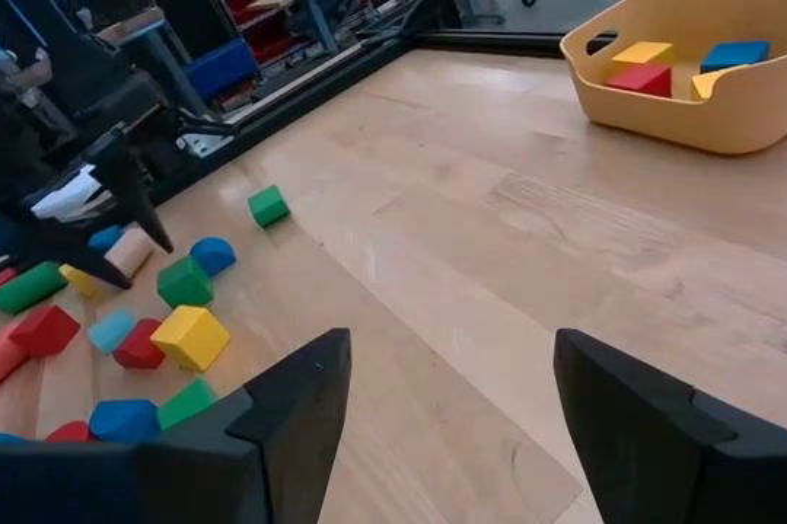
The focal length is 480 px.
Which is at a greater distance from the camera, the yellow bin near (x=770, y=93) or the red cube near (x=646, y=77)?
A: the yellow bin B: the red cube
B: the red cube
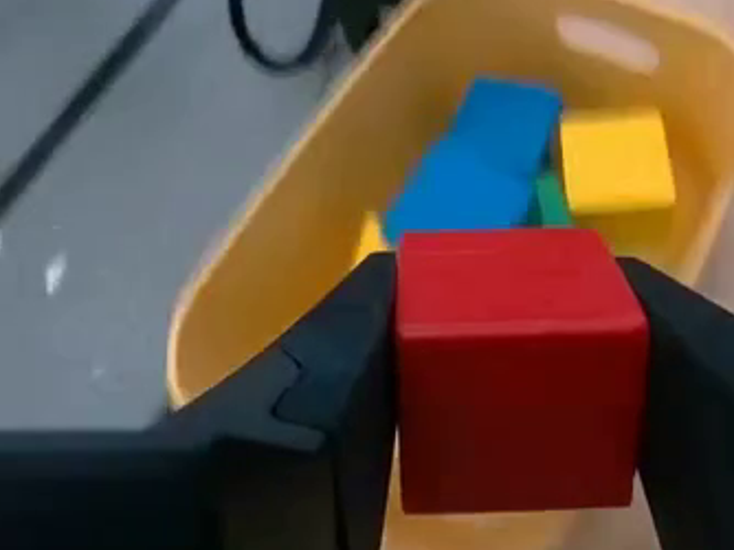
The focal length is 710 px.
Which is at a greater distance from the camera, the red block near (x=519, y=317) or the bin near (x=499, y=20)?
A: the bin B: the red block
A: the bin
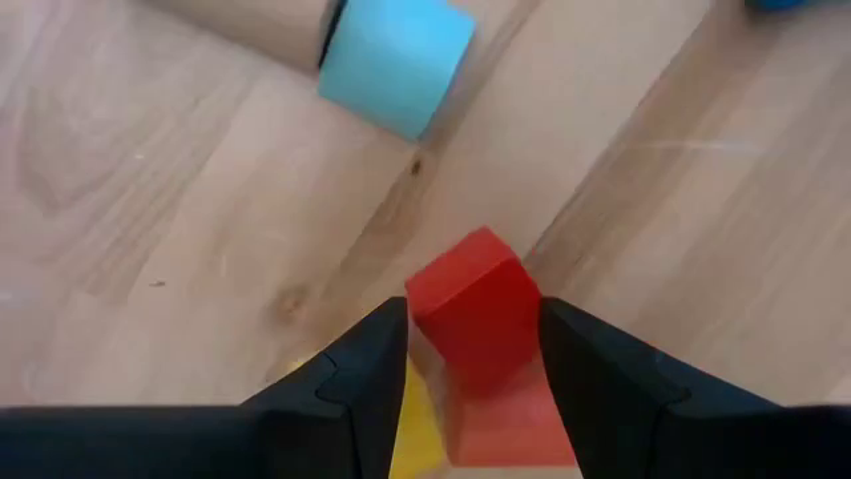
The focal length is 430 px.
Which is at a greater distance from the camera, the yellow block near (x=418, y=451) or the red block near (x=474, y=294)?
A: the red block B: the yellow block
B: the yellow block
